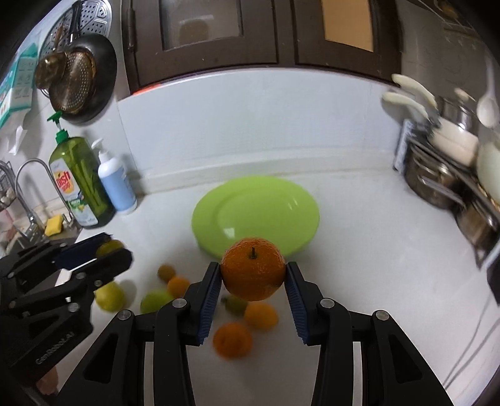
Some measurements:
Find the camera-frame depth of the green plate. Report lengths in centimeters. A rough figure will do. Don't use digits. Thirty-six centimetres.
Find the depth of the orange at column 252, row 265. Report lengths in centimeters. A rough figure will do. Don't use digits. Ten centimetres.
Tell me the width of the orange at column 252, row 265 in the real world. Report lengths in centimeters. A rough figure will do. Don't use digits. Four centimetres.
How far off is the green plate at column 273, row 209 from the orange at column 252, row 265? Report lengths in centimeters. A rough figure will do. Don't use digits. Twenty-six centimetres.
